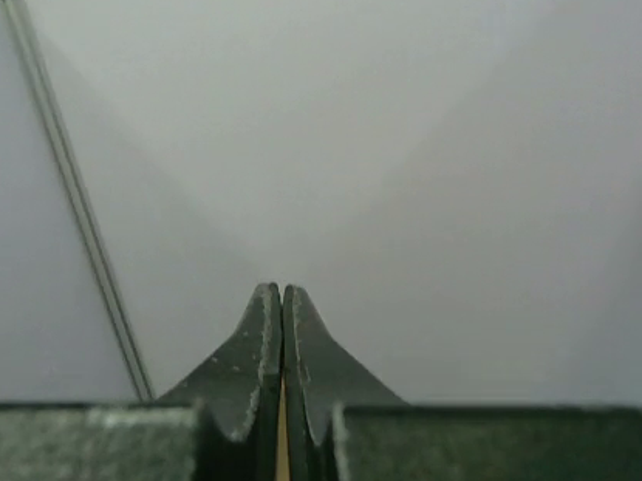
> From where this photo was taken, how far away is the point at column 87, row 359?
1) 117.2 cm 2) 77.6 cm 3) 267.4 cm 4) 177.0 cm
1)
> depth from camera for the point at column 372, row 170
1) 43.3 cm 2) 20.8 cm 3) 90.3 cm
3)
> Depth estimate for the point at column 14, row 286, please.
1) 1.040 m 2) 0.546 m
1)
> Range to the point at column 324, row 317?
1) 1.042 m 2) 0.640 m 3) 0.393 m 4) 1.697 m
1)
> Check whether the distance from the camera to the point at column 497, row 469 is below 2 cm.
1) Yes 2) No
2)
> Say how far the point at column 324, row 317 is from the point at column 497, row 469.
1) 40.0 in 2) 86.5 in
1)
